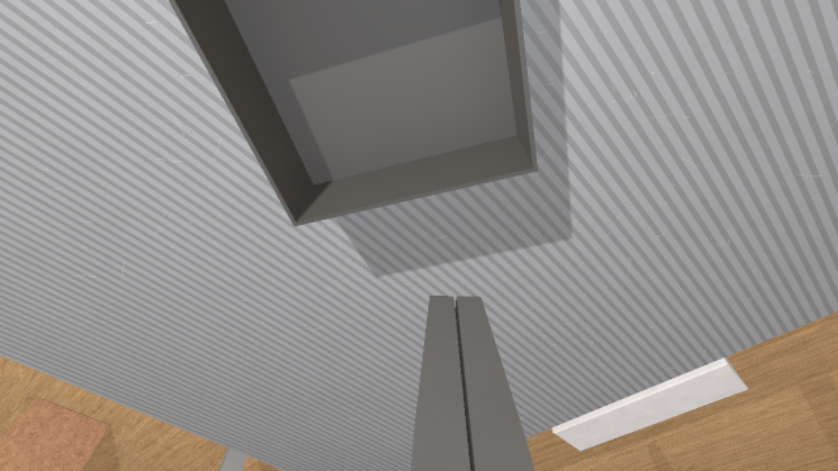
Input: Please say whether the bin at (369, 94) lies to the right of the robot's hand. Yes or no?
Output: no
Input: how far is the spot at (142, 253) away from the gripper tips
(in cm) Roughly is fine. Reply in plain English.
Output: roughly 37 centimetres
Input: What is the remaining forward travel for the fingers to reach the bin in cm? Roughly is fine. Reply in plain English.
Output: Approximately 20 centimetres.
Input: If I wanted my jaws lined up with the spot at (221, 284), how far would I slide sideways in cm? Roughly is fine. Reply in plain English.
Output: Roughly 21 centimetres left.
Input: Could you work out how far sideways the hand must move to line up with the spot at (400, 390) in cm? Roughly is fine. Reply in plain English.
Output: From here, 4 centimetres left.
